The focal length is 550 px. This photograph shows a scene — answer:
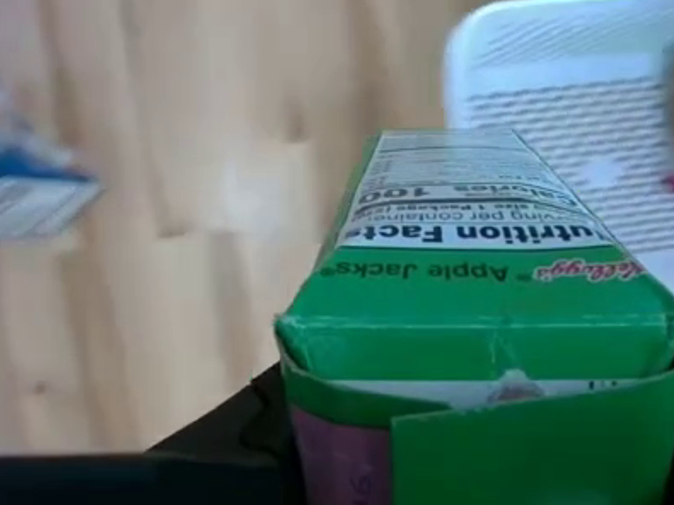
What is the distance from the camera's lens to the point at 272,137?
1.030ft

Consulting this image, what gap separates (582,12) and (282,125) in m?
0.164

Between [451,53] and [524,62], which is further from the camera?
[524,62]

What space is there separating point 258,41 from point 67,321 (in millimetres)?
187

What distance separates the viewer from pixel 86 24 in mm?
315

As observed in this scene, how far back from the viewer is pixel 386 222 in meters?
0.080

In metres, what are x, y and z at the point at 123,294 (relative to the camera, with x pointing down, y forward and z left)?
(0.023, 0.325, 0.116)

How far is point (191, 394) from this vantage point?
12.89 inches

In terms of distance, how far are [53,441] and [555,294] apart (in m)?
0.345

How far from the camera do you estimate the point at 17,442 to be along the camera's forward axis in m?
0.335

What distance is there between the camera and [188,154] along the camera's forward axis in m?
0.317

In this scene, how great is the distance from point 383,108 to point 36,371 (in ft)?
0.792

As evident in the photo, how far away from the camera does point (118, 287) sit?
325 mm

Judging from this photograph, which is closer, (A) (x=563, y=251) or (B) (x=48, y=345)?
(A) (x=563, y=251)

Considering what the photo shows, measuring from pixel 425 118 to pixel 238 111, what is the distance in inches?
4.07

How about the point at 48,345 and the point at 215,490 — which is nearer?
the point at 215,490

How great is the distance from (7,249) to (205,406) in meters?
0.137

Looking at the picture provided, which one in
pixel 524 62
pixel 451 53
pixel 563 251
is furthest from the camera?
pixel 524 62

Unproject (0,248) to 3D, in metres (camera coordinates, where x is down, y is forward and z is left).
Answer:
(-0.002, 0.326, 0.180)

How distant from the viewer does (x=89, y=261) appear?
32.4cm

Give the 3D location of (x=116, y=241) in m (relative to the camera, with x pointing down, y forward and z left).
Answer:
(-0.006, 0.323, 0.119)

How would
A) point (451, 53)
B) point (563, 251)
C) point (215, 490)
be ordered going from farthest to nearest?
point (451, 53) → point (563, 251) → point (215, 490)

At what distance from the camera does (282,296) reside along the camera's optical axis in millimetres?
320
